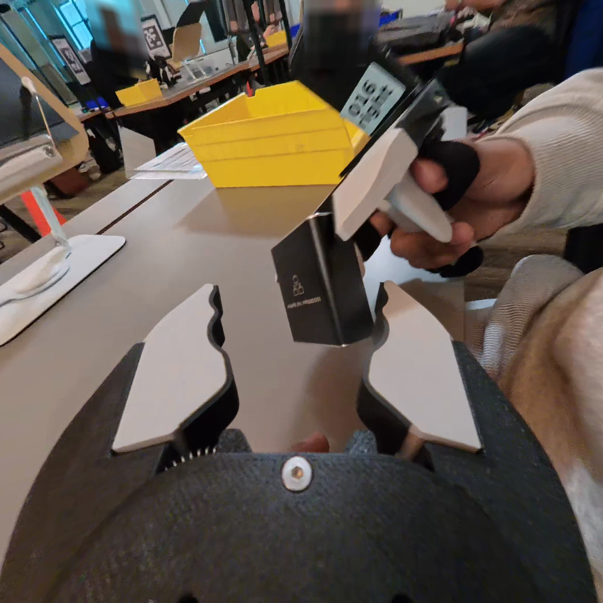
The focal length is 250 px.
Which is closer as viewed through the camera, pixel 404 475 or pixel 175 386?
pixel 404 475

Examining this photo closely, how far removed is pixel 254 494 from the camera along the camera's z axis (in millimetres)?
47

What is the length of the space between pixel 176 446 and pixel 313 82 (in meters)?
0.230

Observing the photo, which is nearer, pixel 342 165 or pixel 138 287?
pixel 138 287

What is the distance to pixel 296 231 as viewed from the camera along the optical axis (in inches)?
4.55

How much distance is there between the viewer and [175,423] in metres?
0.063

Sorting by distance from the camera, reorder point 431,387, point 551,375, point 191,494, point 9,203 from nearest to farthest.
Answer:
1. point 191,494
2. point 431,387
3. point 551,375
4. point 9,203

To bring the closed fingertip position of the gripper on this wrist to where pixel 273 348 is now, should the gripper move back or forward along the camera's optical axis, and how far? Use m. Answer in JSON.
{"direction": "forward", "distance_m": 0.075}

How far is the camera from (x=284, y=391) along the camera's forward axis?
0.191 meters

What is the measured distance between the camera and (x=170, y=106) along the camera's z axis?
2.155m

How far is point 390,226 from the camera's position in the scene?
195 millimetres

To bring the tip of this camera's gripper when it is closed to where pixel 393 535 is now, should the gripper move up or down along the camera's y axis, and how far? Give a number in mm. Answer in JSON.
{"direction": "down", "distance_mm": 48}

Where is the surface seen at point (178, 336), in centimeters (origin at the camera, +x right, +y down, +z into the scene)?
(-4.4, 1.2, 9.0)

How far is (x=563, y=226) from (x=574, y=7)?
2061 millimetres

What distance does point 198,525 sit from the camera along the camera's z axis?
0.043 metres

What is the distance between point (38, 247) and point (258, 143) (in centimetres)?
48.5

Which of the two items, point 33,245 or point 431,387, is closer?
point 431,387

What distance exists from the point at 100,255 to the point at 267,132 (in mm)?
322

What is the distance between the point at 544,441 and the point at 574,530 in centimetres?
14.4

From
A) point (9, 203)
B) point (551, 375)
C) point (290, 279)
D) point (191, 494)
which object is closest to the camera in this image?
point (191, 494)

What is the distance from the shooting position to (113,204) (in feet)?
1.844

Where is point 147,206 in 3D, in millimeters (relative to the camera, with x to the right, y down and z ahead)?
(-311, -193, 512)

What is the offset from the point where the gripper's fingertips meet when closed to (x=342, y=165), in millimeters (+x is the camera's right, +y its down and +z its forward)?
(61, -186, 218)

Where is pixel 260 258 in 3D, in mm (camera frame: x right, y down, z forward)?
(-50, -52, 309)

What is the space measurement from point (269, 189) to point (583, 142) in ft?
1.220

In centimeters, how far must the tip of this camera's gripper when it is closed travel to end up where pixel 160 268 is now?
27.9

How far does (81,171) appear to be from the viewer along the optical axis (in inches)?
152.41
